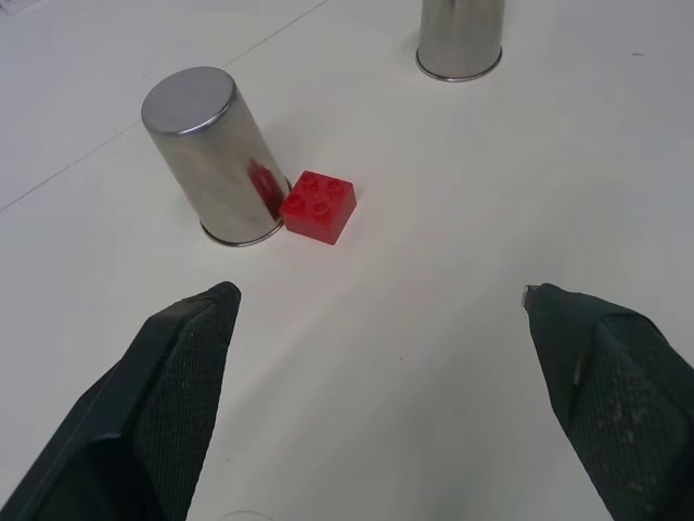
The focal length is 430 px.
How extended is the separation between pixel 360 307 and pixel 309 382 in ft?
0.149

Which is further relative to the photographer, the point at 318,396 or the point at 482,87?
the point at 482,87

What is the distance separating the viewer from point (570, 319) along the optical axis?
79 millimetres

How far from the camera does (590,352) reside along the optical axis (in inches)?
2.85

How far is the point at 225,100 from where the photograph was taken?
0.653ft

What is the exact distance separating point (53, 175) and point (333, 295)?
9.48 inches

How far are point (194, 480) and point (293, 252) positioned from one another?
0.176m

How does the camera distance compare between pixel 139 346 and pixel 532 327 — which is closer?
pixel 139 346

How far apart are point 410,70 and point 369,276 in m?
0.166

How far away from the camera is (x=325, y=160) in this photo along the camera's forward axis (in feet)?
0.895

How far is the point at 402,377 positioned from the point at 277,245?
106mm

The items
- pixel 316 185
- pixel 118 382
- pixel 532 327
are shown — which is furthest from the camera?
pixel 316 185

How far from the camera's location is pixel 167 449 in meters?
0.064

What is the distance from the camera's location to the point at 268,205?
244 mm

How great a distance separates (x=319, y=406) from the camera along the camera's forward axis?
0.192m

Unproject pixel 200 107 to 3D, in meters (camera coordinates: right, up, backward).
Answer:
(-0.069, 0.072, -0.199)

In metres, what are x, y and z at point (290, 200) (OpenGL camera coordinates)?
(-0.032, 0.035, -0.239)

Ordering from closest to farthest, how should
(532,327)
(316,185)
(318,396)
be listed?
(532,327)
(318,396)
(316,185)

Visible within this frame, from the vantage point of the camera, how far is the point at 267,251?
9.73 inches

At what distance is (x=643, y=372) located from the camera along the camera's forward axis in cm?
6.1

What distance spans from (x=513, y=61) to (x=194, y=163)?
8.82 inches

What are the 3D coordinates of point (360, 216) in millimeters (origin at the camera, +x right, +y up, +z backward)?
(8, 27, -248)
